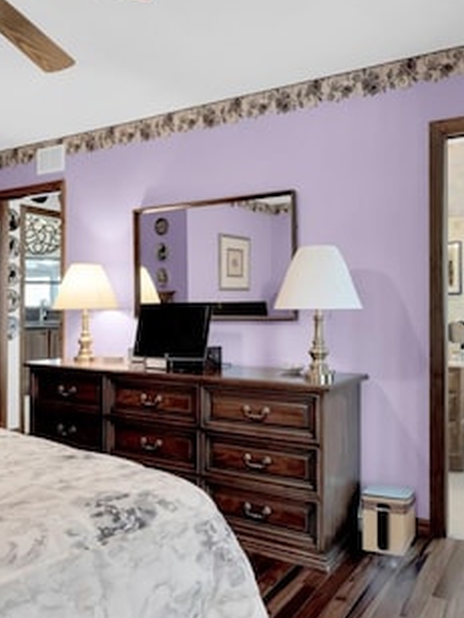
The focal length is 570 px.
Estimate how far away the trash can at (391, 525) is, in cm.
264.6
